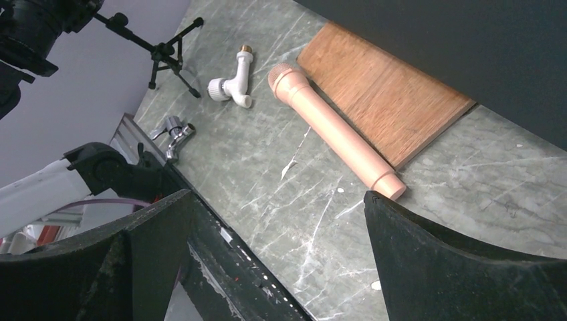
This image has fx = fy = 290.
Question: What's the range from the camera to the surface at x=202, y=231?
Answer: 45.9 centimetres.

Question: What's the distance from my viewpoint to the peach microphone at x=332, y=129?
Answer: 32.8 centimetres.

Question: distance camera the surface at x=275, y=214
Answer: 38.4 centimetres.

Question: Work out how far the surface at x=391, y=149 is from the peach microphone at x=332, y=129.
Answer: 6.7 centimetres.

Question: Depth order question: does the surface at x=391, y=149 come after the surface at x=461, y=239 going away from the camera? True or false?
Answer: True.

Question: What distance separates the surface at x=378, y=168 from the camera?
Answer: 28.8 centimetres.

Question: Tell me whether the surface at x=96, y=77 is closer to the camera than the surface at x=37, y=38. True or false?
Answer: False.

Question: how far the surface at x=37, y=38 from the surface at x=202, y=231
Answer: 34.1 centimetres.

